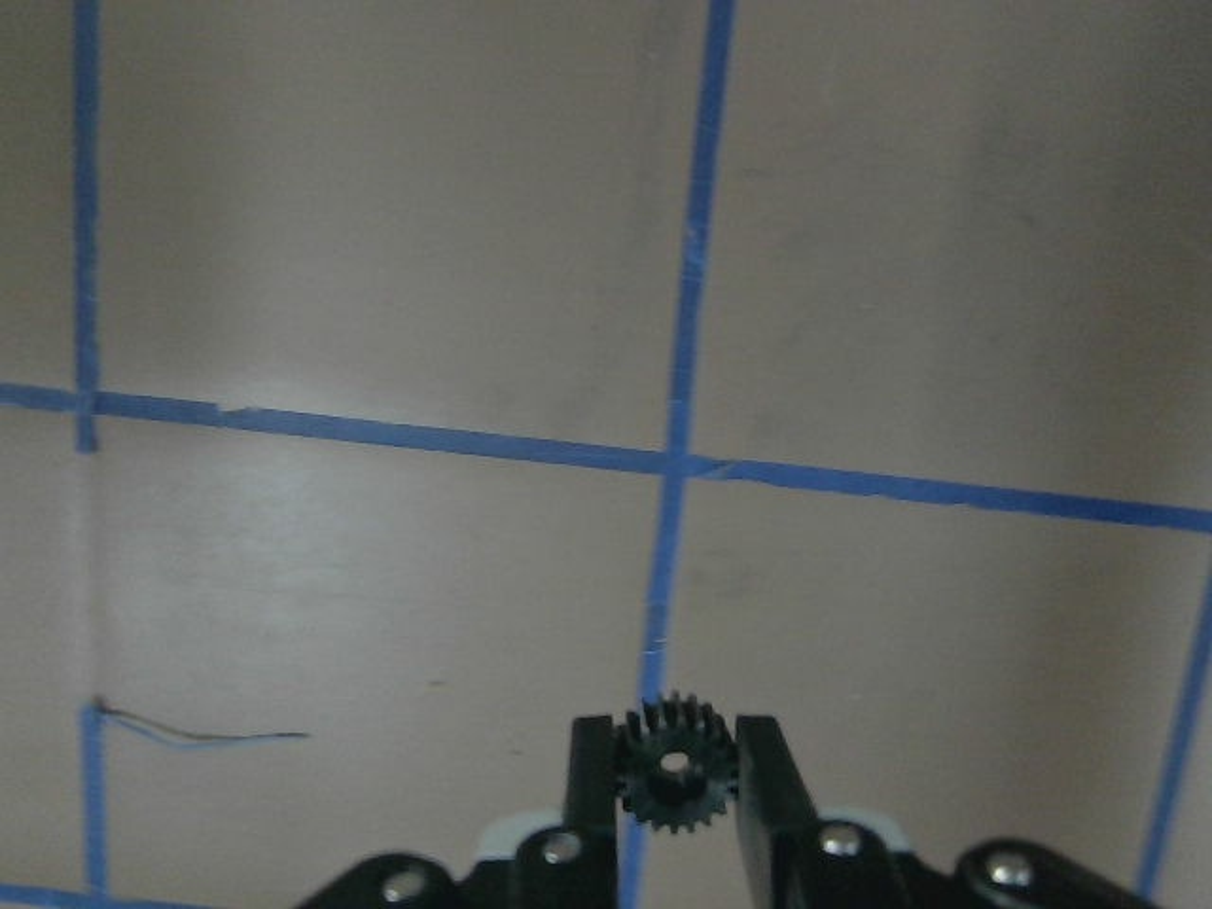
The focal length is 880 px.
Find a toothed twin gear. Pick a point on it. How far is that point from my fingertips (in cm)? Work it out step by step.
Where the fingertips would meet: at (676, 777), depth ≈ 16.0 cm
Toothed twin gear: at (675, 758), depth ≈ 15.0 cm
Ahead = object depth - fingertip depth = 15.0 - 16.0 = -1.0 cm
Right of the fingertips ≈ -0.1 cm
Down from the fingertips ≈ -0.7 cm
Straight-line distance = sqrt(ahead^2 + right^2 + down^2) = sqrt((-1.0)^2 + (-0.1)^2 + (-0.7)^2) = 1.2 cm
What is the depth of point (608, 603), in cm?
38.2
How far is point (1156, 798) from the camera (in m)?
0.399
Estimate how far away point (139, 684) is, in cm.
39.0
